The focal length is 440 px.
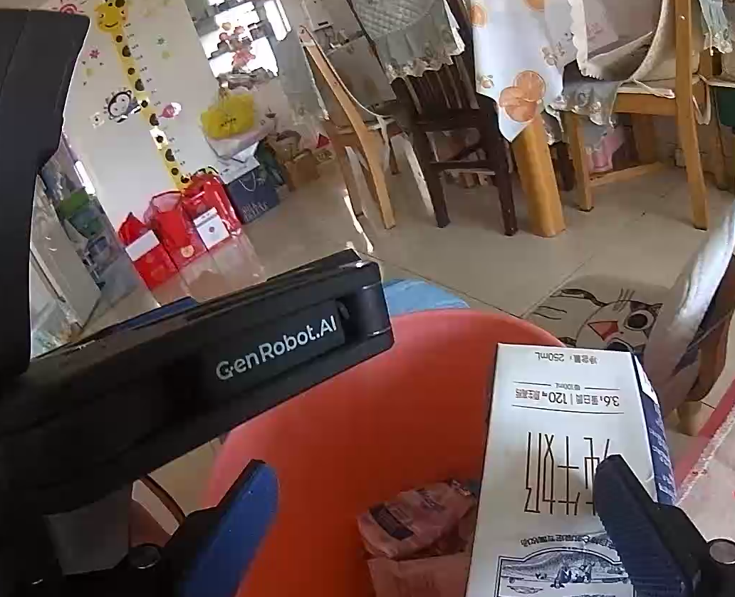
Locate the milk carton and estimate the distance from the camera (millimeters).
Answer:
(550,559), 94 millimeters

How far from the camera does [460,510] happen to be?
0.30 m

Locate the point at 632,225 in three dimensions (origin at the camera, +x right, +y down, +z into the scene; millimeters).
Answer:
(795, -245, 1154)

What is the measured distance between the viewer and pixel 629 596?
3.08 inches

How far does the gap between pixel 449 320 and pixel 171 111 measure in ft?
10.20

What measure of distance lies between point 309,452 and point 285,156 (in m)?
3.10

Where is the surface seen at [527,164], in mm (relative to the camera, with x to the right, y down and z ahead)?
(445, -395, 1166)

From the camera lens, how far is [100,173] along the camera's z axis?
8.196ft

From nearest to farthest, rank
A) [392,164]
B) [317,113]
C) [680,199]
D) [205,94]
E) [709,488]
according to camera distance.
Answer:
1. [709,488]
2. [680,199]
3. [317,113]
4. [392,164]
5. [205,94]

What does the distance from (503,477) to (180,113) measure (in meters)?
3.23

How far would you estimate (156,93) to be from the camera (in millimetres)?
2568

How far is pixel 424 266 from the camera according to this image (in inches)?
56.05

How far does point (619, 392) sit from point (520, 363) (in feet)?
0.12

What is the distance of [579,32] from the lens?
0.83 meters

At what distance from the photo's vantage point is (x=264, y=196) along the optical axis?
9.623 ft

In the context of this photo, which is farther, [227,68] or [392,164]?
[227,68]

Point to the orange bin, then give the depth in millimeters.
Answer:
(322, 431), 287 millimeters

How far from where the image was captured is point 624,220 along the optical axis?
1.19 metres

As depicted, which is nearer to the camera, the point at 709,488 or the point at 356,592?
the point at 709,488
